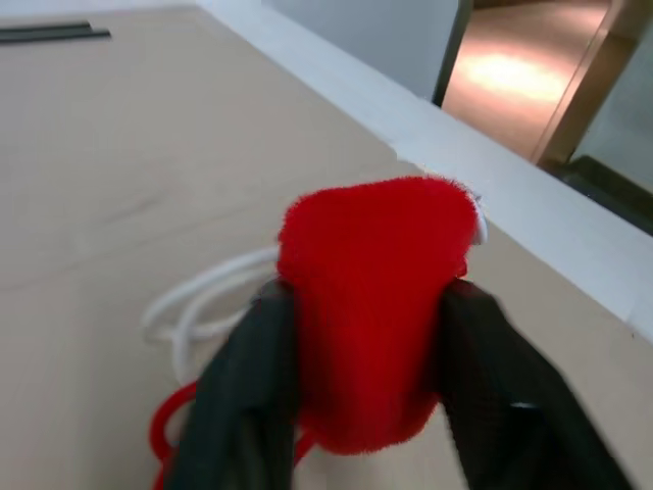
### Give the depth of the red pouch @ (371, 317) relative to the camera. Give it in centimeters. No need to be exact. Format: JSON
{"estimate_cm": 7}

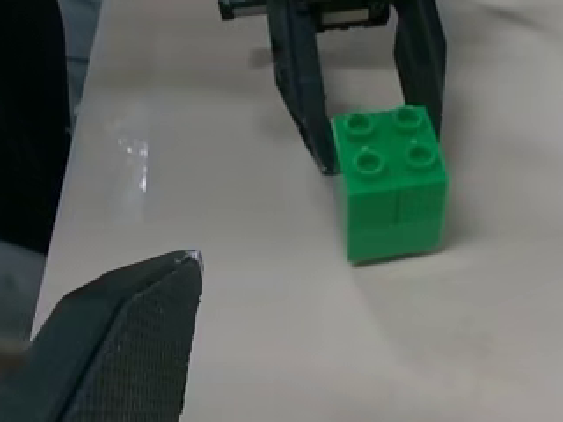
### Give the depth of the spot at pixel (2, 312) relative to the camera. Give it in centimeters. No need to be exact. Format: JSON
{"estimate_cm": 45}

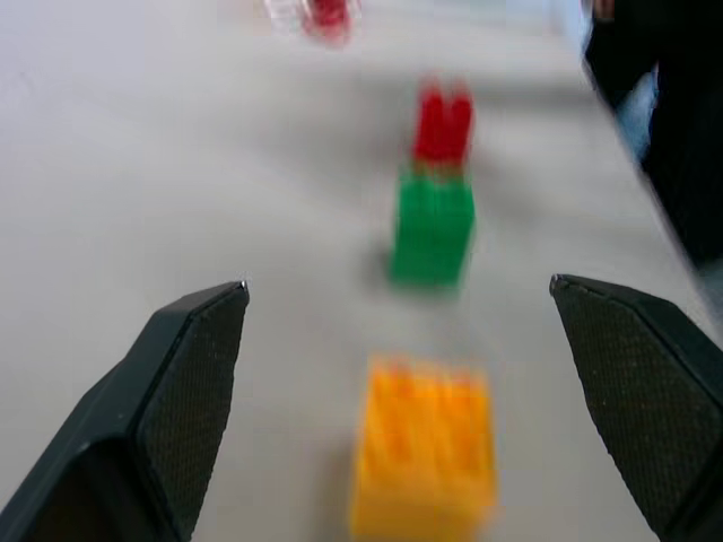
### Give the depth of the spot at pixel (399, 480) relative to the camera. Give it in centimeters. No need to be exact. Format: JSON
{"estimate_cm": 10}

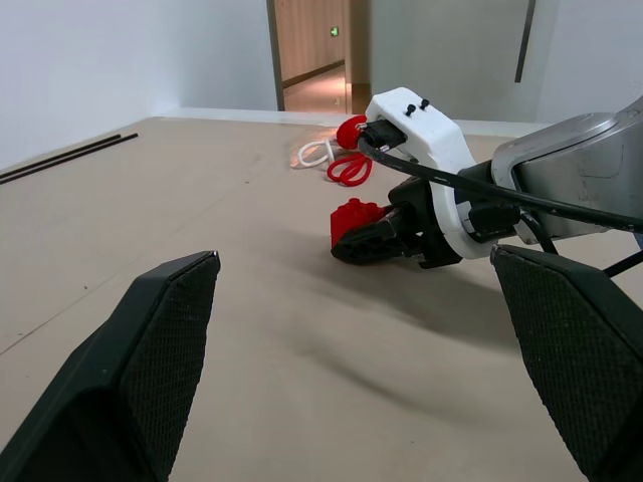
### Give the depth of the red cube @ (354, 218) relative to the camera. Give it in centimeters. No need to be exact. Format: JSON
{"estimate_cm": 29}

